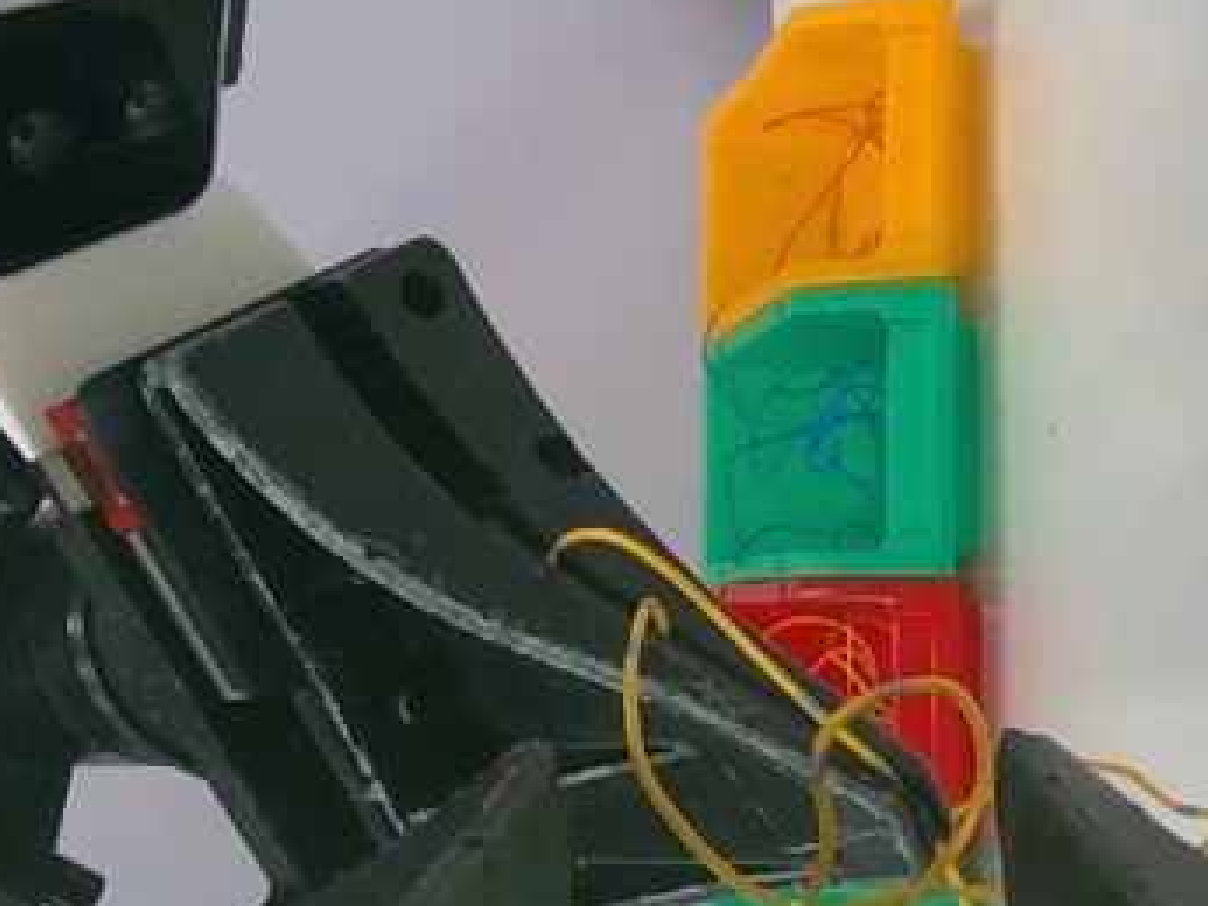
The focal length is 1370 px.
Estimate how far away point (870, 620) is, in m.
0.565
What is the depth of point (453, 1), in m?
0.858
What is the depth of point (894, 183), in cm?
56.4
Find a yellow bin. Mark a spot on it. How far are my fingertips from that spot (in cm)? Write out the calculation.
Where the fingertips would meet: pixel (782, 764), depth ≈ 14.9 cm
Yellow bin: pixel (842, 148), depth ≈ 68.6 cm
Forward = object depth − fingertip depth = 68.6 − 14.9 = 53.7 cm
Right of the fingertips ≈ 2.5 cm
Down from the fingertips ≈ -24.6 cm
Total distance = √(forward² + right² + down²) = √(53.7² + 2.5² + (-24.6)²) = 59.1 cm
